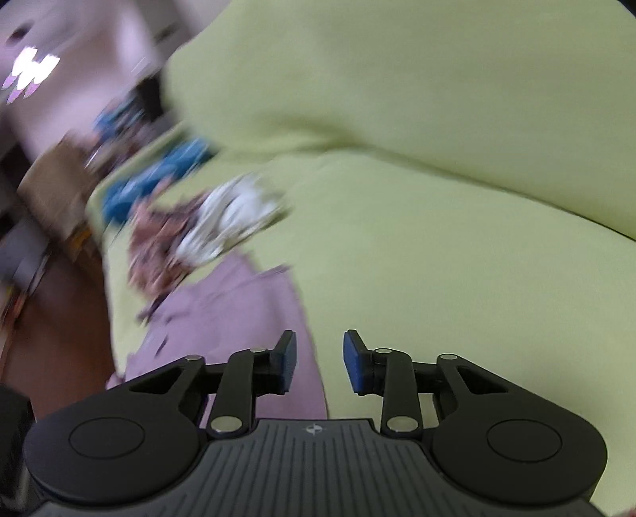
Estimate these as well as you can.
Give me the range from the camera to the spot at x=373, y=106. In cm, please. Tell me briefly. Close to 39.3 centimeters.
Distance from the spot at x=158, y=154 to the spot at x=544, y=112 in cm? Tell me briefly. 135.1 centimeters or so.
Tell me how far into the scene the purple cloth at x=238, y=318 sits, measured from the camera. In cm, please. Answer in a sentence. I'd say 33.4 centimeters.
